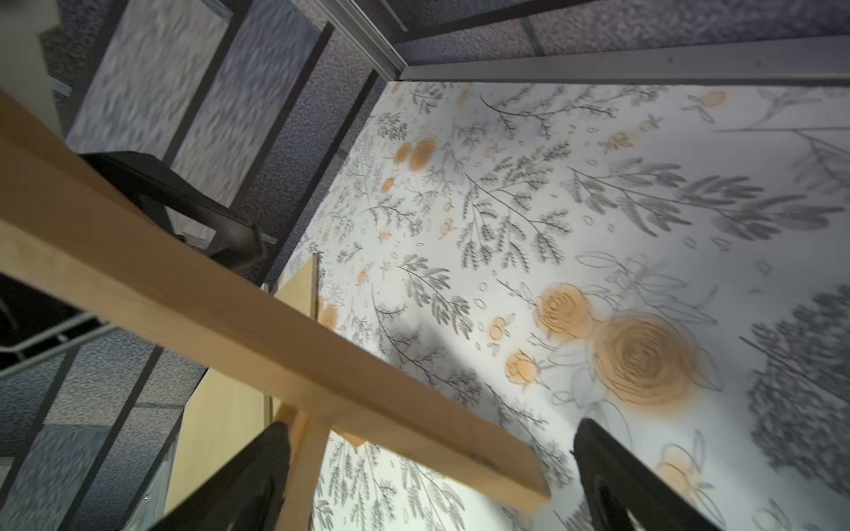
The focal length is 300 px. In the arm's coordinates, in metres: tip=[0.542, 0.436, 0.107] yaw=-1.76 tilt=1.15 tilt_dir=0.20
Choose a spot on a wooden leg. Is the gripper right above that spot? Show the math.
Wooden leg: pixel (81, 248)
Going straight down, the gripper lands at: (539, 447)
Gap right in the image ≈ -0.032 m
Gap up in the image ≈ 0.034 m
Image right, in the arm's axes = (cos(yaw), sin(yaw)) = (cos(-1.76), sin(-1.76)) = (-0.188, -0.982)
Image up, in the arm's axes = (-sin(yaw), cos(yaw)) = (0.982, -0.188)
Move = gap right × image right + gap up × image up = -0.032 × (-0.188, -0.982) + 0.034 × (0.982, -0.188) = (0.039, 0.025) m
New position = tip + move = (0.542, 0.436) + (0.039, 0.025) = (0.581, 0.461) m
Distance to move = √(0.039² + 0.025²) = 0.046 m
Lined up (within 0.02 m)? 0.046 ≥ 0.02, so no
